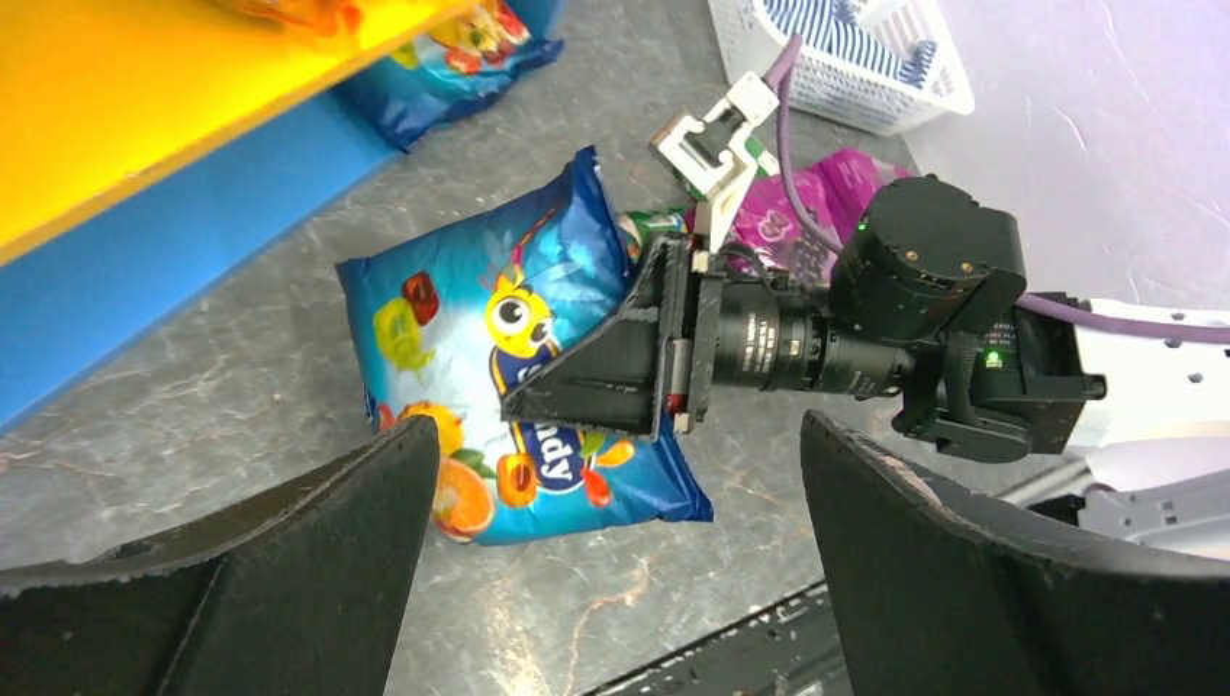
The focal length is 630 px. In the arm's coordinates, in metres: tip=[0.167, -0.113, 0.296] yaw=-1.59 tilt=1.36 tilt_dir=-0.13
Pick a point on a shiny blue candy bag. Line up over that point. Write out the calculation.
Shiny blue candy bag: pixel (485, 296)
Going straight down, the gripper lands at: (412, 566)
Offset right in the picture ~ -0.003 m
Offset up in the picture ~ 0.112 m
Picture right, in the arm's axes = (cos(yaw), sin(yaw)) = (cos(-1.59), sin(-1.59)) = (-0.019, -1.000)
Picture up, in the arm's axes = (-sin(yaw), cos(yaw)) = (1.000, -0.019)
Move = offset right * picture right + offset up * picture up = -0.003 * (-0.019, -1.000) + 0.112 * (1.000, -0.019) = (0.112, 0.001) m
New position = tip + move = (0.167, -0.113) + (0.112, 0.001) = (0.279, -0.112) m
Length of the move = sqrt(0.112**2 + 0.001**2) = 0.112 m
Lined up before the move (within 0.02 m)? 0.112 >= 0.02, so no
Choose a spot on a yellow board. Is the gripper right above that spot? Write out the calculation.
Yellow board: pixel (138, 79)
Going straight down, the gripper lands at: (412, 566)
Offset right in the picture ~ -0.167 m
Offset up in the picture ~ 0.181 m
Picture right, in the arm's axes = (cos(yaw), sin(yaw)) = (cos(-1.59), sin(-1.59)) = (-0.019, -1.000)
Picture up, in the arm's axes = (-sin(yaw), cos(yaw)) = (1.000, -0.019)
Move = offset right * picture right + offset up * picture up = -0.167 * (-0.019, -1.000) + 0.181 * (1.000, -0.019) = (0.184, 0.164) m
New position = tip + move = (0.167, -0.113) + (0.184, 0.164) = (0.351, 0.051) m
Length of the move = sqrt(0.184**2 + 0.164**2) = 0.246 m
Lined up (within 0.02 m)? 0.246 >= 0.02, so no
